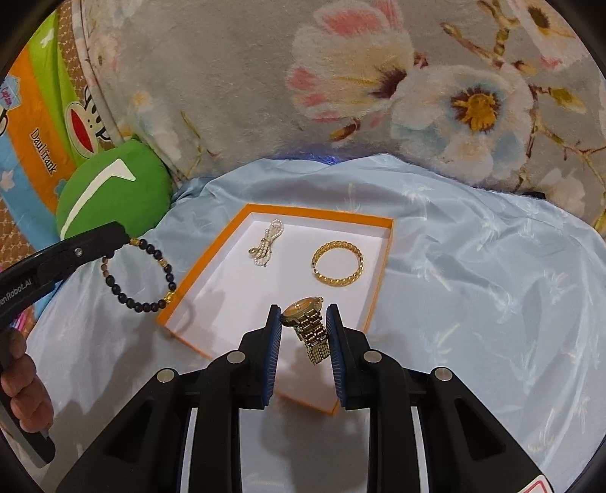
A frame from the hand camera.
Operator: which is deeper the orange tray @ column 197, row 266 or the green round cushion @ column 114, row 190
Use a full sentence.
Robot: In this photo, of the orange tray @ column 197, row 266 and the green round cushion @ column 114, row 190, the more distant one is the green round cushion.
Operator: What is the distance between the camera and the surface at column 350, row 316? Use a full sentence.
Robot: The image puts the surface at column 350, row 316 at a depth of 21.3 cm.
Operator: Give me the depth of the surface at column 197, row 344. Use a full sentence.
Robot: Seen from the camera, the surface at column 197, row 344 lies at a depth of 21.8 cm.
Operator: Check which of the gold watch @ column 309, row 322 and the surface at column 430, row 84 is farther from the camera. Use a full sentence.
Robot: Between the gold watch @ column 309, row 322 and the surface at column 430, row 84, the greater distance from the camera belongs to the surface at column 430, row 84.
